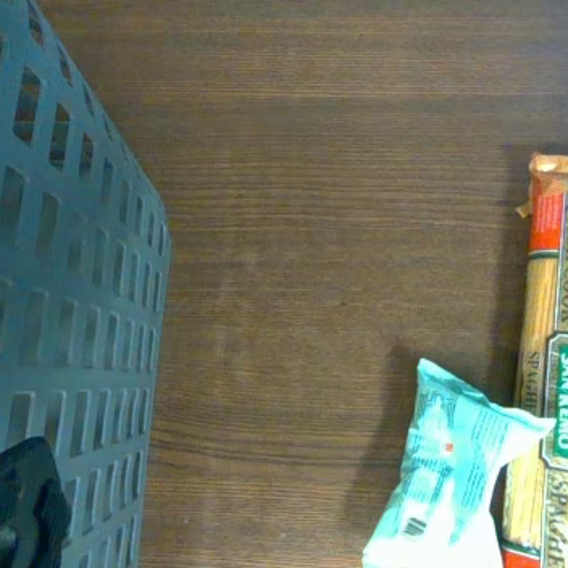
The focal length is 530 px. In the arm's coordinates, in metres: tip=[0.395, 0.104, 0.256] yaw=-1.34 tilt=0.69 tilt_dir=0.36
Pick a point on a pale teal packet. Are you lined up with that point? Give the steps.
Pale teal packet: at (470, 433)
Going straight down, the gripper lands at: (358, 419)
Gap right in the image ≈ 0.068 m
Gap up in the image ≈ -0.006 m
Image right, in the arm's axes = (cos(yaw), sin(yaw)) = (cos(-1.34), sin(-1.34)) = (0.229, -0.973)
Image up, in the arm's axes = (-sin(yaw), cos(yaw)) = (0.973, 0.229)
Move = gap right * image right + gap up * image up = 0.068 * (0.229, -0.973) + (-0.006) * (0.973, 0.229) = (0.010, -0.068) m
Target = tip + move = (0.395, 0.104) + (0.010, -0.068) = (0.405, 0.036) m
Length of the move = sqrt(0.010^2 + (-0.068)^2) = 0.069 m
Lined up (within 0.02 m)? 0.069 >= 0.02, so no
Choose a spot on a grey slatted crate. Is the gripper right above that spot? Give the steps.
Grey slatted crate: at (18, 334)
Going straight down, the gripper lands at: (358, 419)
Gap right in the image ≈ -0.112 m
Gap up in the image ≈ 0.032 m
Image right, in the arm's axes = (cos(yaw), sin(yaw)) = (cos(-1.34), sin(-1.34)) = (0.229, -0.973)
Image up, in the arm's axes = (-sin(yaw), cos(yaw)) = (0.973, 0.229)
Move = gap right * image right + gap up * image up = -0.112 * (0.229, -0.973) + 0.032 * (0.973, 0.229) = (0.005, 0.116) m
Target = tip + move = (0.395, 0.104) + (0.005, 0.116) = (0.400, 0.220) m
Length of the move = sqrt(0.005^2 + 0.116^2) = 0.116 m
Lined up (within 0.02 m)? 0.116 >= 0.02, so no
